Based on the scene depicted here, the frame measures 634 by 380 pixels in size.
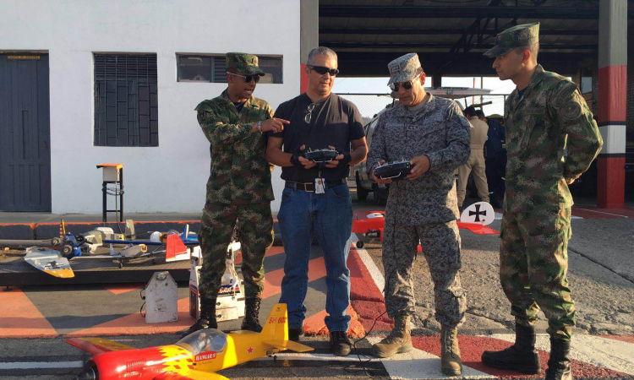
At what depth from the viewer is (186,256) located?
231 inches

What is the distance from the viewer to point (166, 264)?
5.75m

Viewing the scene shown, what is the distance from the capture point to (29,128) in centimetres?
1052

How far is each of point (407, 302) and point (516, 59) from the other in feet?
6.09

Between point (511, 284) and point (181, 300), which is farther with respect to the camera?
point (181, 300)

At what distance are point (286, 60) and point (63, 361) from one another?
8085 millimetres

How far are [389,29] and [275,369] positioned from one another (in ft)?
50.5

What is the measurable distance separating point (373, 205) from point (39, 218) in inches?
288

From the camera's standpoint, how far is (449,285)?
345 centimetres

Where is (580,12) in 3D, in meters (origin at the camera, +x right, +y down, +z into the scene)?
(7.61, -5.14, 14.48)

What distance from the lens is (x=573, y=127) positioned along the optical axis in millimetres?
3070

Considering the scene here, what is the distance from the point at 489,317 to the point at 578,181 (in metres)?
11.1

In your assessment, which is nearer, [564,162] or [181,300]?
[564,162]

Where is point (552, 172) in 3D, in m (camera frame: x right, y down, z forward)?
(1.52, -0.11, 3.23)

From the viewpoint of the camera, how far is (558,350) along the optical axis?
311cm

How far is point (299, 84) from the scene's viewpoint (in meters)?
10.6

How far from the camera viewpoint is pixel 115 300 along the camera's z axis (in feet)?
17.0

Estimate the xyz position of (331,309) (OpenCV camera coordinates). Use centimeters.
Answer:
(11, 90, 377)

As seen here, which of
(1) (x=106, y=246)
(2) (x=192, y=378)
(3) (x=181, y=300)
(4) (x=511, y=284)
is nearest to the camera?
(2) (x=192, y=378)

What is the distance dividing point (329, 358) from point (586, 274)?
12.7 ft

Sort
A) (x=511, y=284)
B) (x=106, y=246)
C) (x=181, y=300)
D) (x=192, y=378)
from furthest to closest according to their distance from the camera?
(x=106, y=246) > (x=181, y=300) > (x=511, y=284) > (x=192, y=378)

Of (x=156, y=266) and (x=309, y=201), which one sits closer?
(x=309, y=201)

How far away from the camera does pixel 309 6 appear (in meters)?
10.5
